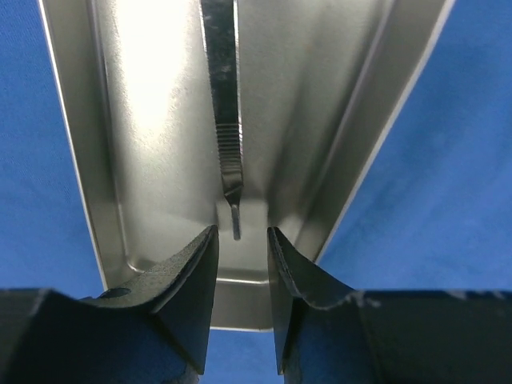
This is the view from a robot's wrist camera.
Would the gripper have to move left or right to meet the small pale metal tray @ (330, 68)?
From what I can see, right.

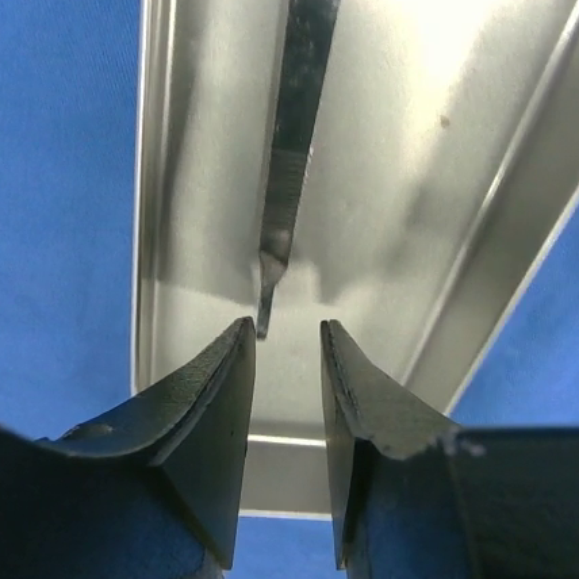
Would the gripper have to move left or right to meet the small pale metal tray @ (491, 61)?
From what I can see, right.

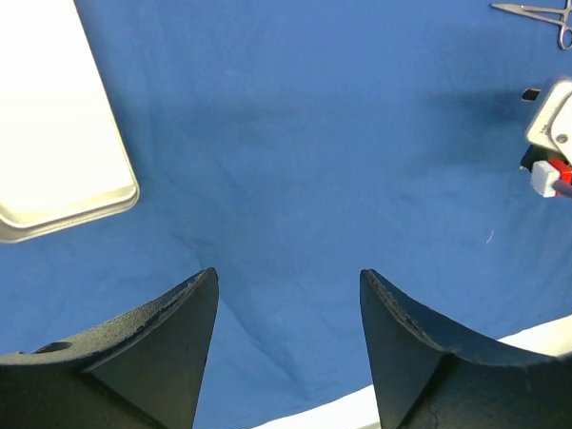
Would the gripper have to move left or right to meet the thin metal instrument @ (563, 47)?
From what I can see, right.

